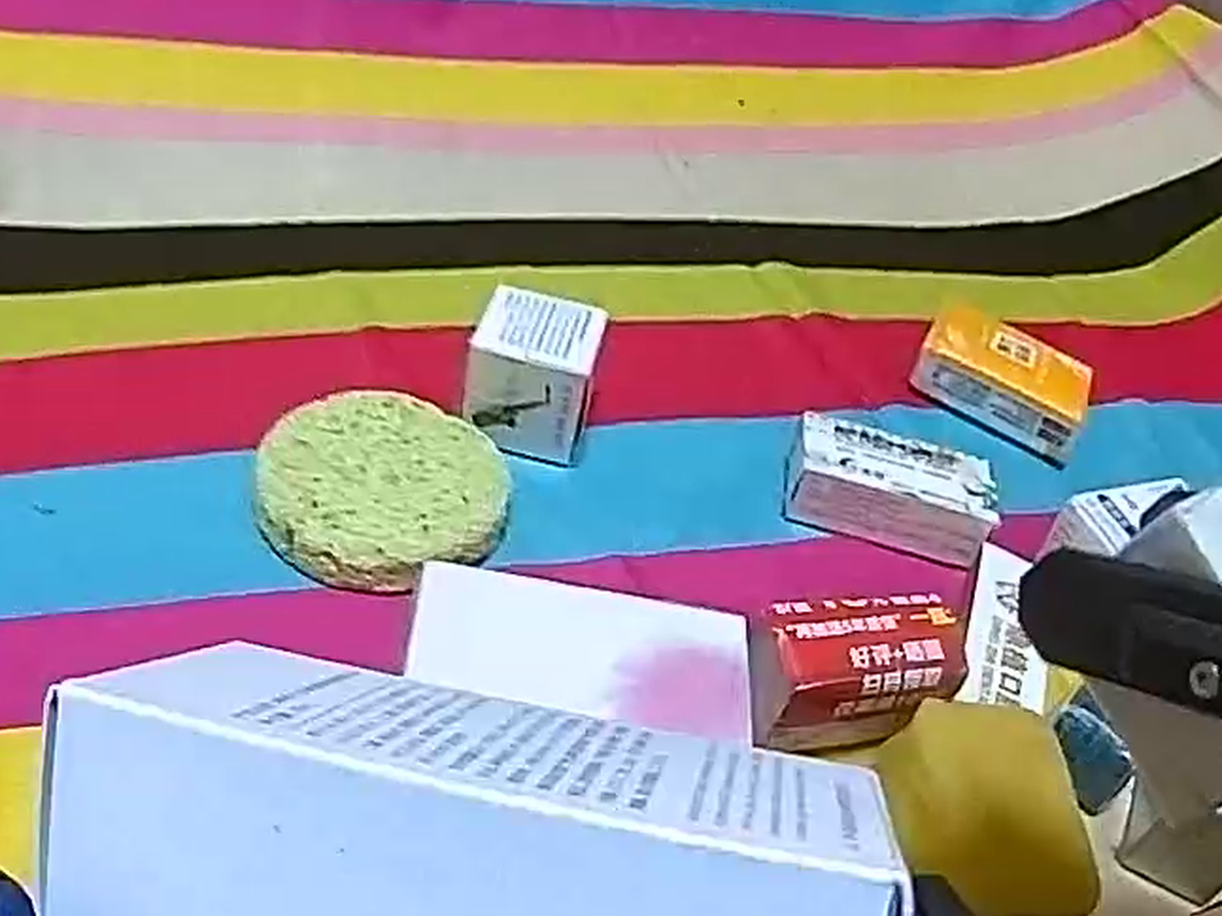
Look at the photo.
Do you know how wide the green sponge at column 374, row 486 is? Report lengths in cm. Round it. Around 8 centimetres.
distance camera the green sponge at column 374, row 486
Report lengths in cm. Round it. Around 35 centimetres.
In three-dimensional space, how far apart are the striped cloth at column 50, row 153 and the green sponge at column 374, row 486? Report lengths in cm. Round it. Around 25 centimetres.
